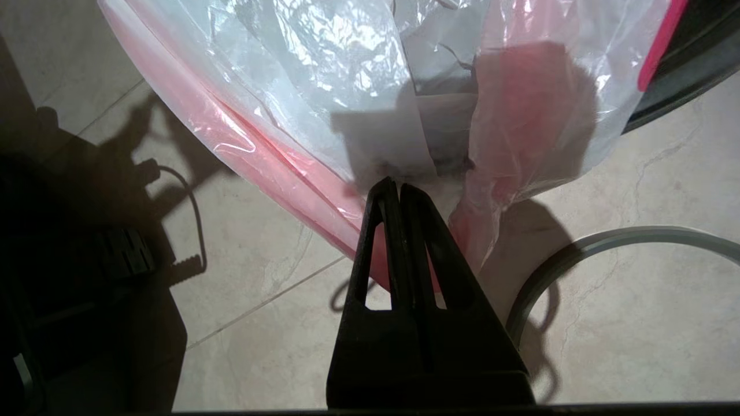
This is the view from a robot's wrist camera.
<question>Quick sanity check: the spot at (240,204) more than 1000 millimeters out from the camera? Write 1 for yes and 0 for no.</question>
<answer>0</answer>
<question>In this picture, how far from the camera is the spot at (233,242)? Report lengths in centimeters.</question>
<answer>Around 43.4 centimeters.</answer>
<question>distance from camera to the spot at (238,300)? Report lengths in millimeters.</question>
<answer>Roughly 437 millimeters from the viewpoint.</answer>
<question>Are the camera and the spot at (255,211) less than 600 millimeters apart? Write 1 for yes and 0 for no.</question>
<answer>1</answer>
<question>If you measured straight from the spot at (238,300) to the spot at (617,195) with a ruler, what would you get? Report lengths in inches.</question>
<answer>My estimate is 16.1 inches.</answer>
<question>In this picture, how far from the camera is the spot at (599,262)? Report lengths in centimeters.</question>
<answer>34.5 centimeters, roughly.</answer>
